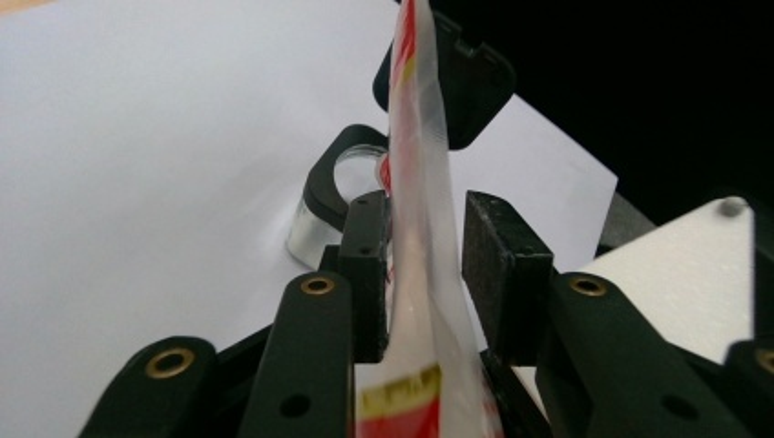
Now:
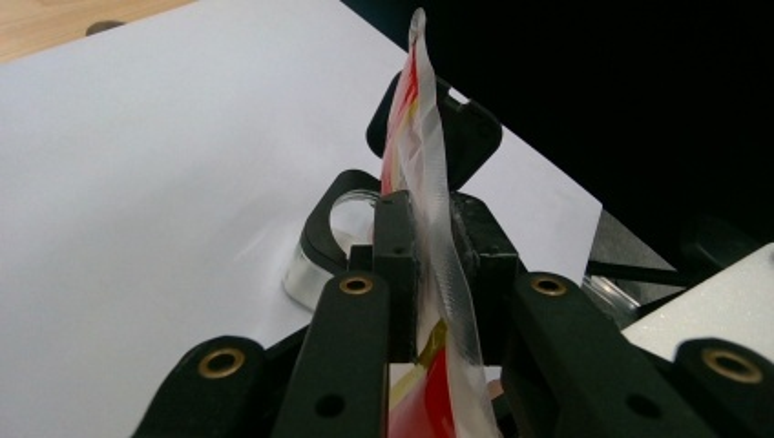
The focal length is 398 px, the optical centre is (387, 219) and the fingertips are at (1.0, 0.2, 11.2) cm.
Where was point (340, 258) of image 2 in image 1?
[344, 212]
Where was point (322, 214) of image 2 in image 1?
[325, 167]
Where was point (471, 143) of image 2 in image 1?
[483, 92]
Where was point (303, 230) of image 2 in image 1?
[306, 185]
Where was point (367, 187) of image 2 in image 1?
[373, 142]
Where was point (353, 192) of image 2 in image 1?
[358, 147]
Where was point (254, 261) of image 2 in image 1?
[257, 222]
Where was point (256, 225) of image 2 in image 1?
[259, 185]
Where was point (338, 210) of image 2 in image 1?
[341, 168]
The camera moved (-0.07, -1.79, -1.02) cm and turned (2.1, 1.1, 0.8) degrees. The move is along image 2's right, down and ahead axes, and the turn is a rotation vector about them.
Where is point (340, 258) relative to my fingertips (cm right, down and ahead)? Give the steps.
In image 1: (344, 212)
Lens distortion: small
With the camera's turn undone = (344, 212) rotated by (-2.1, -1.1, -0.8) degrees = (336, 227)
Disparity in y = 227 - 258 = -31 px
Pixels from centre = 227 - 219 = 8 px
Depth = (focal length * move down - pixels from centre * move ahead) / disparity = (398 * (-1.79) - 8 * (-1.02)) / (-31) = (-712.42 - (-8.16)) / (-31) = -704.26 / (-31) = 22.7 cm
Right of the camera = (x - centre x) * depth / focal length = (340 - 387) * 22.7 / 398 = -2.7 cm
Down from the camera = (y - centre y) * depth / focal length = (258 - 219) * 22.7 / 398 = 2.2 cm
From the fingertips = (right, down, depth) - fingertips = (-2.7, 2.2, 22.7) - (1.0, 0.2, 11.2) = (-3.7, 2.0, 11.5) cm
Between the fingers? no
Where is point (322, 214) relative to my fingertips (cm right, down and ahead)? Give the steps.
In image 1: (325, 167)
Lens distortion: small
With the camera's turn undone = (325, 167) rotated by (-2.1, -1.1, -0.8) degrees = (317, 183)
Disparity in y = 183 - 214 = -31 px
Pixels from centre = 183 - 219 = -36 px
Depth = (focal length * move down - pixels from centre * move ahead) / disparity = (398 * (-1.79) - (-36) * (-1.02)) / (-31) = (-712.42 - 36.72) / (-31) = -749.14 / (-31) = 24.2 cm
Right of the camera = (x - centre x) * depth / focal length = (322 - 387) * 24.2 / 398 = -4.0 cm
Down from the camera = (y - centre y) * depth / focal length = (214 - 219) * 24.2 / 398 = -0.3 cm
From the fingertips = (right, down, depth) - fingertips = (-4.0, -0.3, 24.2) - (1.0, 0.2, 11.2) = (-5.0, -0.5, 13.0) cm
Between the fingers? no
